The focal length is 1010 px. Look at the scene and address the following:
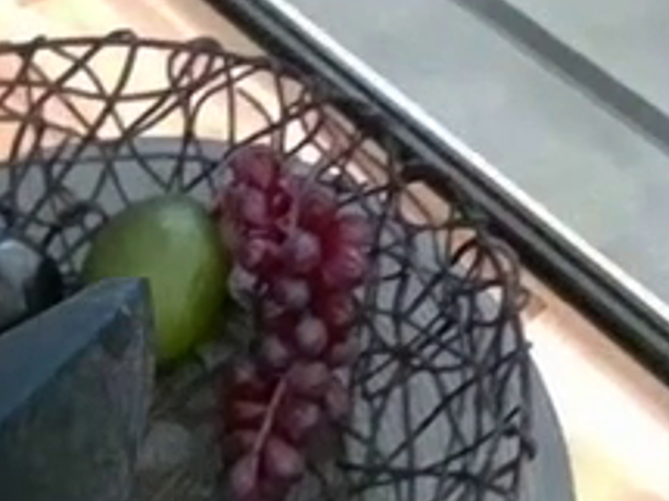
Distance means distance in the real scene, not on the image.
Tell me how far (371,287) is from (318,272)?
40 mm

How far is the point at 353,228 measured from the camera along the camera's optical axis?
0.454 m

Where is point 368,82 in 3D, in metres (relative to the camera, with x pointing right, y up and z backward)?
(0.021, 0.101, -0.604)

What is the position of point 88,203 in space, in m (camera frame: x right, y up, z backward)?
(-0.120, 0.024, -0.506)

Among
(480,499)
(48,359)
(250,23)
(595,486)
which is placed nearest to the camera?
(48,359)

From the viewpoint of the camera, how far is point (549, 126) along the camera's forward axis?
1866 millimetres

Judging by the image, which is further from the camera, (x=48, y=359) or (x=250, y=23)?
(x=250, y=23)

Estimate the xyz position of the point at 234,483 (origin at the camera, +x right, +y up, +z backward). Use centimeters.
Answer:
(-4.1, -9.7, -44.2)

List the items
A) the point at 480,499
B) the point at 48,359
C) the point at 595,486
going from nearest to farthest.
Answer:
the point at 48,359, the point at 480,499, the point at 595,486

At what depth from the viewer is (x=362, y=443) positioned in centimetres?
46.3

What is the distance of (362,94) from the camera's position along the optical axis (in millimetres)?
605

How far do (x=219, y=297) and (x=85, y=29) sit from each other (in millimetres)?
262

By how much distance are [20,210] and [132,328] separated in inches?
16.67

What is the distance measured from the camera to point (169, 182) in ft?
1.691

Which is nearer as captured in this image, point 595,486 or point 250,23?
point 595,486

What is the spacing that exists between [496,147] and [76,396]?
1.765m

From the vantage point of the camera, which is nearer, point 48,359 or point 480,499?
point 48,359

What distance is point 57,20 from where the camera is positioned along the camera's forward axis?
0.631 meters

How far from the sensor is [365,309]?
46.7 cm

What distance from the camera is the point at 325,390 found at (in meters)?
0.440

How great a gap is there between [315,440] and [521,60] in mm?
1612

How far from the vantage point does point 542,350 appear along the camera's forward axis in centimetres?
52.2

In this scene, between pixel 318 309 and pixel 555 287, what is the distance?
0.516 feet
